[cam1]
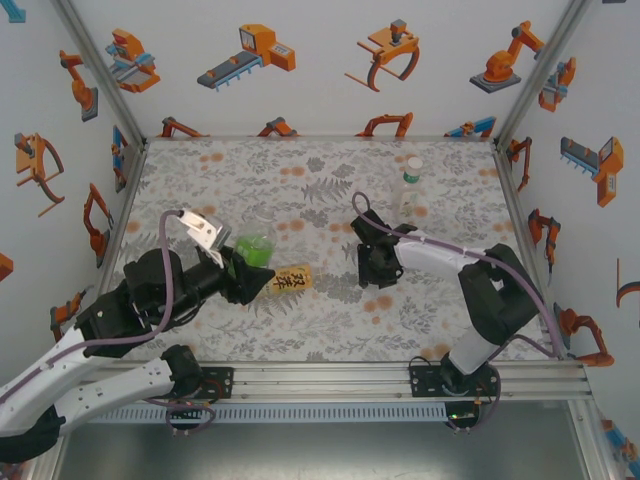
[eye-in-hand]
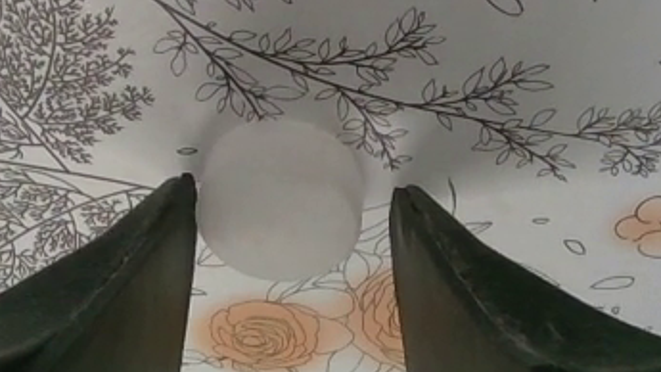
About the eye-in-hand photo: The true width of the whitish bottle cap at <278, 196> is 0.03 m.
